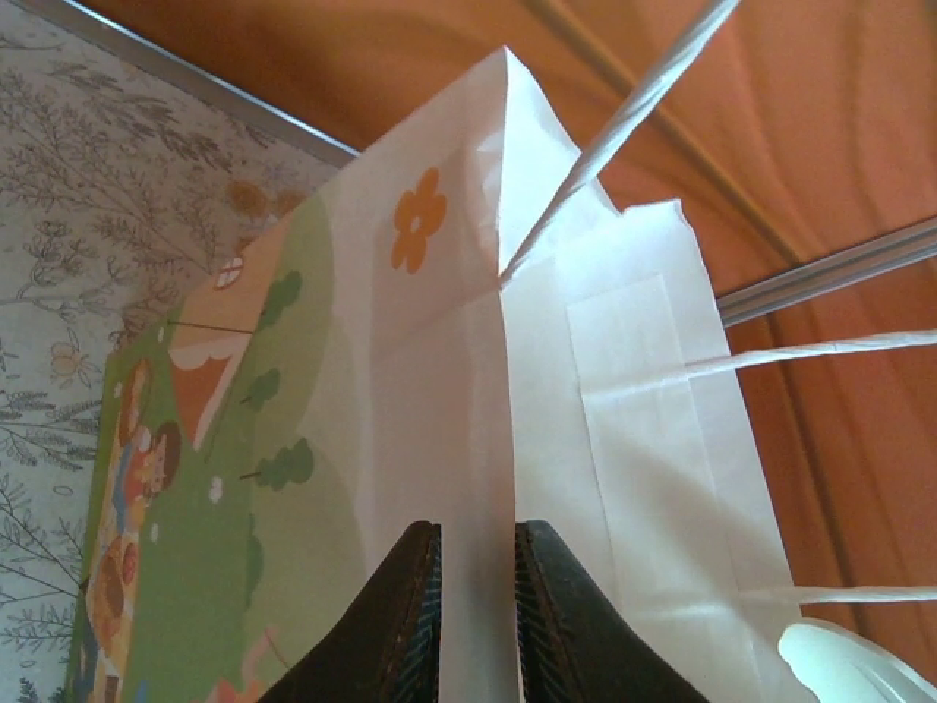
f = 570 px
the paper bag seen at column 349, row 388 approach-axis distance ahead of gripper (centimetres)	6
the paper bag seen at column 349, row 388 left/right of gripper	left
